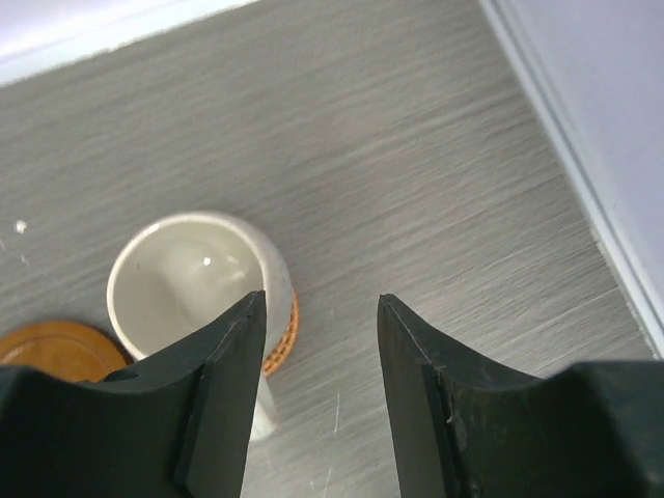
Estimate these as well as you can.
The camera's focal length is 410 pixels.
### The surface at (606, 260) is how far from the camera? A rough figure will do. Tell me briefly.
I'd estimate 31 cm.

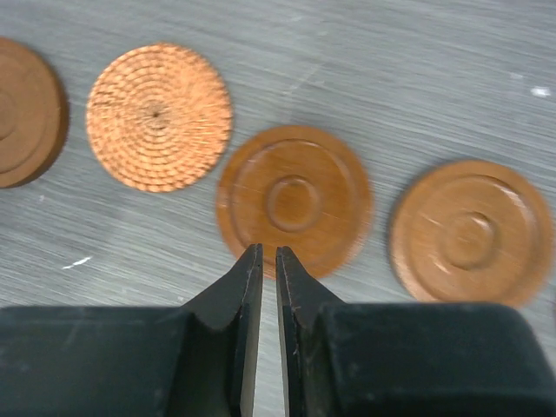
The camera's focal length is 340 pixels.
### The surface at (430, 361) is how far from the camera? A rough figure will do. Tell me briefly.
I'd estimate 3 cm.

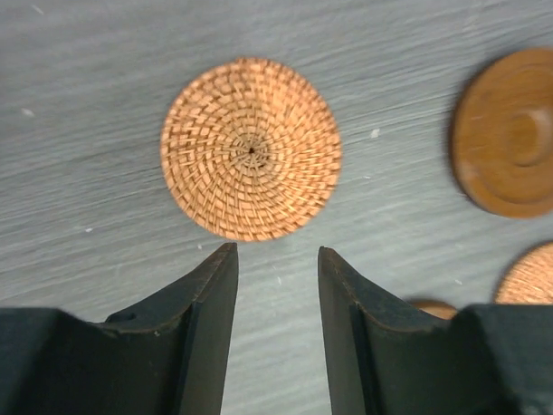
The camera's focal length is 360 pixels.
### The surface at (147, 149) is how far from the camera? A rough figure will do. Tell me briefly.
I'd estimate 21 cm.

